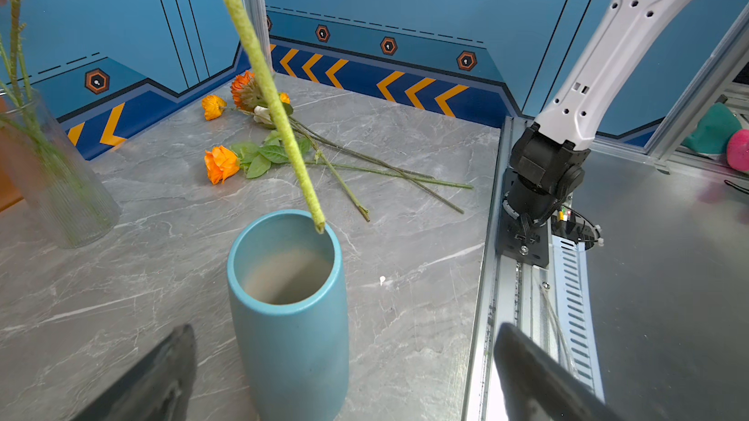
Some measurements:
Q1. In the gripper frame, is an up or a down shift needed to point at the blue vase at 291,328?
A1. down

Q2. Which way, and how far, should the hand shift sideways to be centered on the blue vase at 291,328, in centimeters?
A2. left by 3.0

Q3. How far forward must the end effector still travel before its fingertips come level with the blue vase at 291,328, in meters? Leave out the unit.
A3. 0.057

